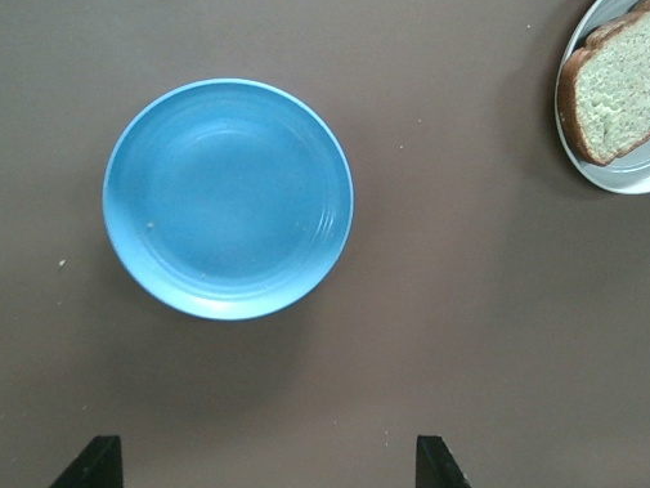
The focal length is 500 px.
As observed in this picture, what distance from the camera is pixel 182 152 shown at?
0.394 metres

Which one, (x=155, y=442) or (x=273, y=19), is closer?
(x=273, y=19)

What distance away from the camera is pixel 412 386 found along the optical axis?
0.524 metres

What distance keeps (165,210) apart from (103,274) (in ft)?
0.262

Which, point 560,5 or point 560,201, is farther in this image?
point 560,201

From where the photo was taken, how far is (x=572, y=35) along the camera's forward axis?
1.461 ft

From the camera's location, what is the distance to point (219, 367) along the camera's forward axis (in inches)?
18.40

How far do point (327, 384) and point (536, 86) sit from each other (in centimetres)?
33.9

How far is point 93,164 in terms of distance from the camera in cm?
38.8

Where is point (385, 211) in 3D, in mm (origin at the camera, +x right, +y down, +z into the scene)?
(54, -29, 456)

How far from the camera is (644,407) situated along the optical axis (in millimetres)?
609

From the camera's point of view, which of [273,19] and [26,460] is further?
[26,460]

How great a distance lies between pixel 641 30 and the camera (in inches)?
16.62

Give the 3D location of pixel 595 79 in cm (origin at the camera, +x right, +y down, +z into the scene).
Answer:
(22.0, -13.4, 41.7)

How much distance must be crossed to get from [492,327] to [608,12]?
303 millimetres

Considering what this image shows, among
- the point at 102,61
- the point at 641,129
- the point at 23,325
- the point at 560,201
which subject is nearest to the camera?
the point at 102,61

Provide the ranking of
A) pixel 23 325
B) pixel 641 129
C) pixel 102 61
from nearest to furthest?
pixel 102 61 → pixel 23 325 → pixel 641 129

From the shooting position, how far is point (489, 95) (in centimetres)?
44.5

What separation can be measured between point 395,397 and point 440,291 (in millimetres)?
124

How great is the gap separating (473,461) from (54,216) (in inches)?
20.10

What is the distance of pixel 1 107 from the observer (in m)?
0.361

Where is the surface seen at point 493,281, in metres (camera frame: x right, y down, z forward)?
(0.168, 0.038, 0.505)

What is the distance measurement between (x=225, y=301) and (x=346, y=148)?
0.168m
